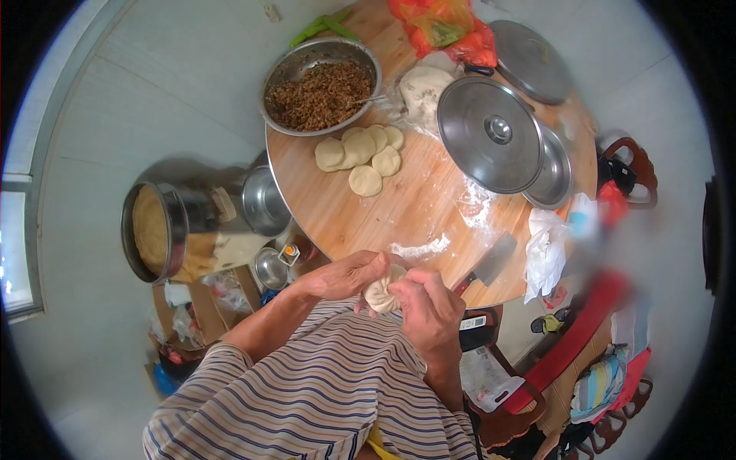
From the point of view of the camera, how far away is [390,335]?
0.386 meters

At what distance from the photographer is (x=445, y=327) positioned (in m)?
0.251

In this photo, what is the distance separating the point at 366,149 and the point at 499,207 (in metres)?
0.445

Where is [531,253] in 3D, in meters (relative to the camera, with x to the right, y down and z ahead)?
(0.525, 0.058, 0.582)

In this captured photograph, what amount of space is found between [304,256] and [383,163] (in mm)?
674

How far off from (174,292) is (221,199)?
2.779 feet

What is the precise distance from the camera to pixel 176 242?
624 mm

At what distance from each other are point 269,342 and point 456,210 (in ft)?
1.939

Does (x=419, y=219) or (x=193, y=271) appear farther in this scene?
(x=193, y=271)

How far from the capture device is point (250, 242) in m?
1.363

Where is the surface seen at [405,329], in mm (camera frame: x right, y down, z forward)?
(60, 123, 287)

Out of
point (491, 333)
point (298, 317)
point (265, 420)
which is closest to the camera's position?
point (265, 420)

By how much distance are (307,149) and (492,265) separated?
682mm

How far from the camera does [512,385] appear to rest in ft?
2.190

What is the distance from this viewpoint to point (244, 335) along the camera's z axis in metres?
0.321

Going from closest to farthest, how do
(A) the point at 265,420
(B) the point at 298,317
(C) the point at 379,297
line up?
1. (A) the point at 265,420
2. (C) the point at 379,297
3. (B) the point at 298,317

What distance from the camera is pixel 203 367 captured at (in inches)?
8.05

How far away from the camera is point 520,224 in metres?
0.632

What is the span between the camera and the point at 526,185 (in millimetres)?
566

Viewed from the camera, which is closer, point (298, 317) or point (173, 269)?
point (298, 317)

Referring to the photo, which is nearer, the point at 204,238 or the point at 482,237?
the point at 482,237

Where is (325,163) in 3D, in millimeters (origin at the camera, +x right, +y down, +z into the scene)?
(-105, -216, 682)

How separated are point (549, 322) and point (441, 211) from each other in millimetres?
1507
